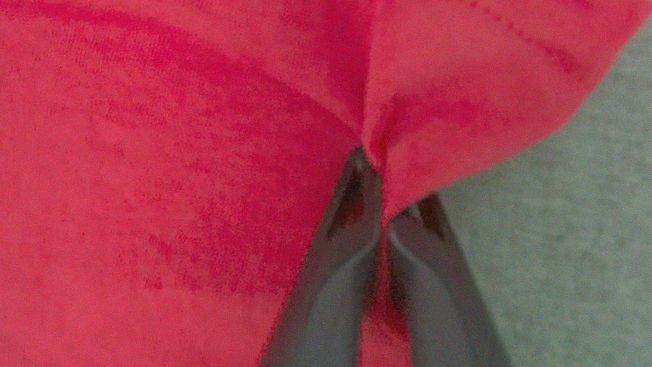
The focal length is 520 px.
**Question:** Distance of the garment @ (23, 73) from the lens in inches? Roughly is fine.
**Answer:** About 4 inches.

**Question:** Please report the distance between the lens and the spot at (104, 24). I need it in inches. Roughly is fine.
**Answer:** About 4 inches.

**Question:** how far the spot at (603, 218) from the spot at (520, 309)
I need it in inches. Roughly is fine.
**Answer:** About 1 inch.

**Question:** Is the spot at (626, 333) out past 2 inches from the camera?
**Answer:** Yes.

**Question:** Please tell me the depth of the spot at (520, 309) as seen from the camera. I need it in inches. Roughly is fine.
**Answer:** About 4 inches.

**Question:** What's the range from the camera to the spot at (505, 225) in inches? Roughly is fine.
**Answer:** About 4 inches.

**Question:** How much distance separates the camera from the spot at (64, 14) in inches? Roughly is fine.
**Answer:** About 4 inches.

